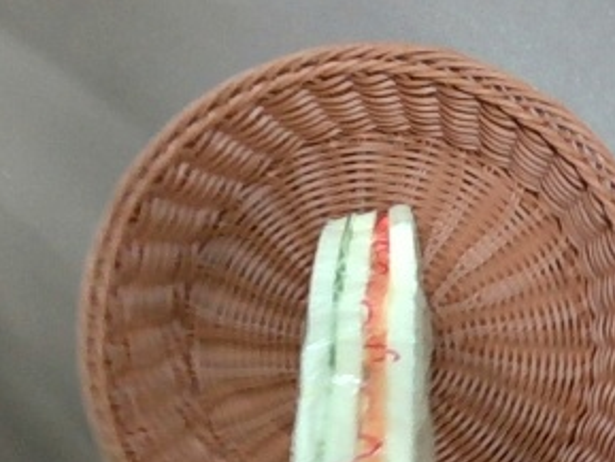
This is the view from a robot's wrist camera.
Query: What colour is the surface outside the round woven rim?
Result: The surface is grey.
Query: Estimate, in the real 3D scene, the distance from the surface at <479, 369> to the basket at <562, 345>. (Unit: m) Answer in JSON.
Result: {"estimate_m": 0.045}
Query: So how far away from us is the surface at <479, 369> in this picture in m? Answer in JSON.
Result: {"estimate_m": 0.414}
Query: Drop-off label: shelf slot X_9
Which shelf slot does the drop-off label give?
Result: Shelf slot X_9
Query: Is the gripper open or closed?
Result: The gripper can't be seen in this photo, so it isn't possible to tell.
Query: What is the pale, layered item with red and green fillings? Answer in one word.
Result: Sandwich
